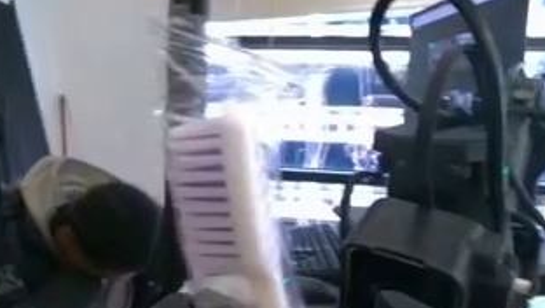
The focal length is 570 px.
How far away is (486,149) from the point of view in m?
0.257

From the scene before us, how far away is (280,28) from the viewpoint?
3502 mm

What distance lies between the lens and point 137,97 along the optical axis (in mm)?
3402

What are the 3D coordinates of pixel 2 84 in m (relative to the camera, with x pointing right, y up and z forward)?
(-1.333, 0.339, 2.756)

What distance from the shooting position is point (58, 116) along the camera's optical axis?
11.228 feet

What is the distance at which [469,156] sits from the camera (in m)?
0.259

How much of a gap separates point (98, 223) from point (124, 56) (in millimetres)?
2447

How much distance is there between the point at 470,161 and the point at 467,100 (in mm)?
29

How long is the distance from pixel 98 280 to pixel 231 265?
3.754 feet

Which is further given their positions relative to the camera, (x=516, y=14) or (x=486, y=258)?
(x=516, y=14)

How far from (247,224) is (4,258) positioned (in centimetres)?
68.3

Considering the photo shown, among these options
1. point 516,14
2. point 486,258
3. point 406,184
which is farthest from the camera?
point 516,14

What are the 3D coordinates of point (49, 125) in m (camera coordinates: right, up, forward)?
(-1.350, 0.172, 3.379)

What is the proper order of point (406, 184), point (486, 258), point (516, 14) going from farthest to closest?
point (516, 14) → point (406, 184) → point (486, 258)

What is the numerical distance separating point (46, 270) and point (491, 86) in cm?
107.8

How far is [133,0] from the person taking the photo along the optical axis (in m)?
3.375

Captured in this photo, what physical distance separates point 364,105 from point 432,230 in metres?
3.289

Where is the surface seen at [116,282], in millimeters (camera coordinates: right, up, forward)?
(-339, -278, 1186)

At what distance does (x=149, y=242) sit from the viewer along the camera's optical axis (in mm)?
1119

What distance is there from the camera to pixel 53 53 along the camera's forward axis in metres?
3.375

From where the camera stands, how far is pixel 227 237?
118 mm
